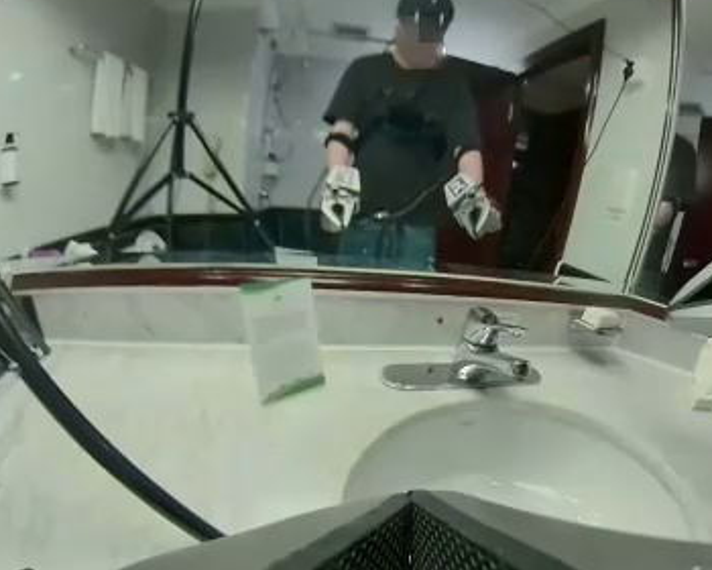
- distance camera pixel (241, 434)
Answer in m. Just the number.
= 0.307
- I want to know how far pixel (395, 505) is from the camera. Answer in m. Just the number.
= 0.086
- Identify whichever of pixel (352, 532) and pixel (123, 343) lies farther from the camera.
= pixel (123, 343)
